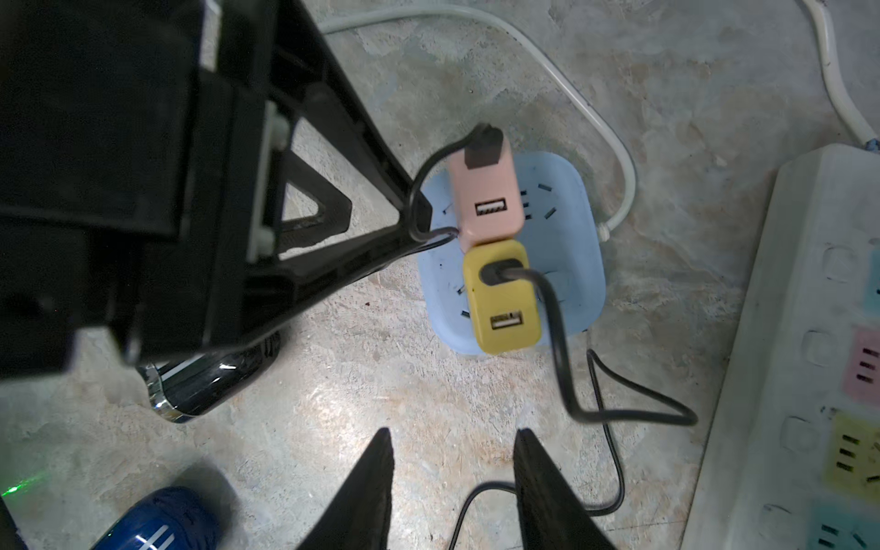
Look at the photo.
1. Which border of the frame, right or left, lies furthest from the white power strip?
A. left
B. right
A
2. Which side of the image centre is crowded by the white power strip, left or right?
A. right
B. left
A
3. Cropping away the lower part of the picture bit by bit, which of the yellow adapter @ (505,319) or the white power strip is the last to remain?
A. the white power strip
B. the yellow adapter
B
